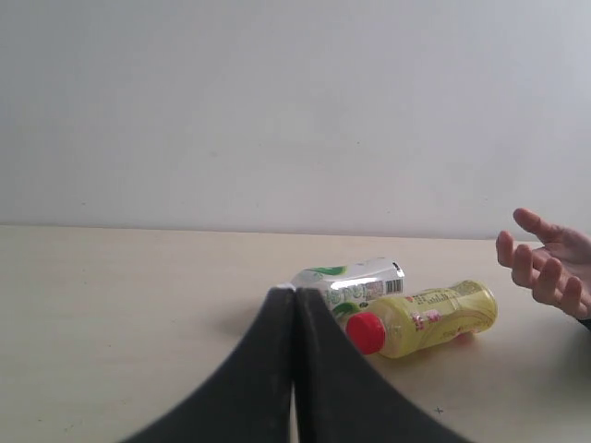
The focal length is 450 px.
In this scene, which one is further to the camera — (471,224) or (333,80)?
(471,224)

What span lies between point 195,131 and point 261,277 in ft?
0.78

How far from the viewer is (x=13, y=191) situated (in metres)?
0.63

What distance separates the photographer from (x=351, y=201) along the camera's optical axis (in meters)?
0.81

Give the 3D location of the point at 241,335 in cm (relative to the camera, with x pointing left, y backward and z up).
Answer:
(5.6, -48.9, -14.5)

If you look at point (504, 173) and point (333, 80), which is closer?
point (333, 80)

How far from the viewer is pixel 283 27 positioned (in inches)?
25.50

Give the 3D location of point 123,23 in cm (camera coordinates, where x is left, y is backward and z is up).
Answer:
(21.9, -58.9, 22.8)

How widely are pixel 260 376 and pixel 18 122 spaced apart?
645 mm

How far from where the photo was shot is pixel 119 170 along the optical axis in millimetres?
661

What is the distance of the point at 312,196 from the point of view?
0.78 m

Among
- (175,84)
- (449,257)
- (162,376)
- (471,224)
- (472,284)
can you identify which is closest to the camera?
(162,376)

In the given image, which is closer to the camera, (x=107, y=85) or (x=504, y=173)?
(x=107, y=85)

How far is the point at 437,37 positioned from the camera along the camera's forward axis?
72.4 cm

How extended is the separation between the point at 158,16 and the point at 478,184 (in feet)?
2.08

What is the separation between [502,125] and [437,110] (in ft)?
0.48

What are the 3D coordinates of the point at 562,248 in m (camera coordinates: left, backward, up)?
(-0.272, -0.465, -0.048)

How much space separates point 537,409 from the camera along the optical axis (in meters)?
0.45

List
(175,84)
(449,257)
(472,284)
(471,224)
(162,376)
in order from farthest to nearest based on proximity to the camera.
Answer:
(471,224) > (449,257) > (175,84) > (472,284) > (162,376)

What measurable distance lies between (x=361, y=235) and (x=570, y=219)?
492mm

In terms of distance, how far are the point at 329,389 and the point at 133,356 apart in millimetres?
412

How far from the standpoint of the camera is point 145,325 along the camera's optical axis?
1.579 ft

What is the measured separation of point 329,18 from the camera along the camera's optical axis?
66.2 cm
